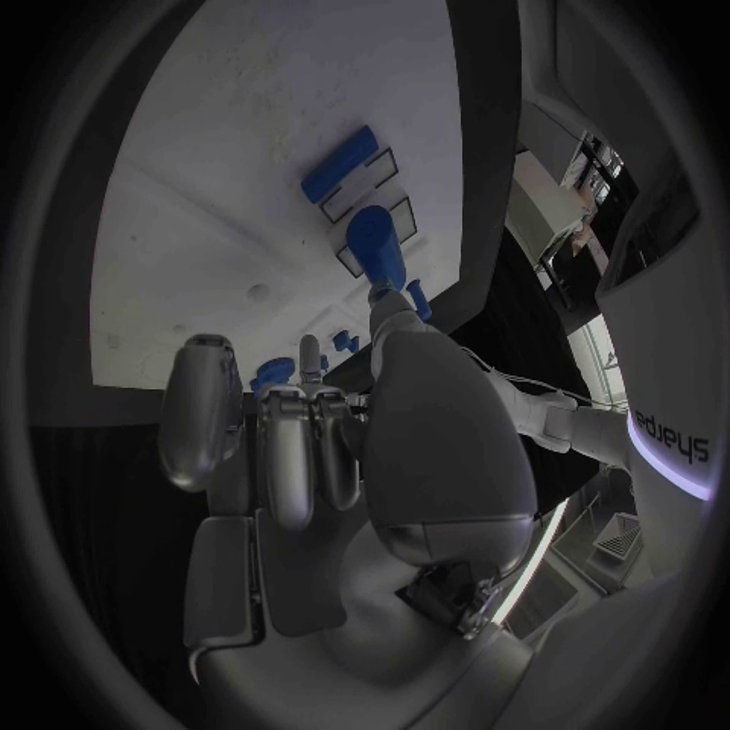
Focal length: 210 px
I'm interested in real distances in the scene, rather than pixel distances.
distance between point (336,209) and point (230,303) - 9.9 cm.
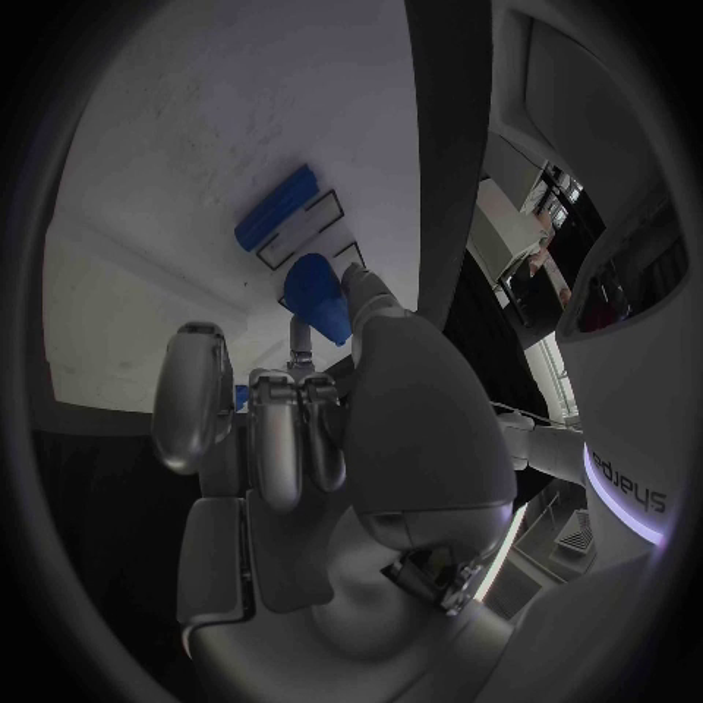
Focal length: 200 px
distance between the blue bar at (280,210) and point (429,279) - 22.0 cm.
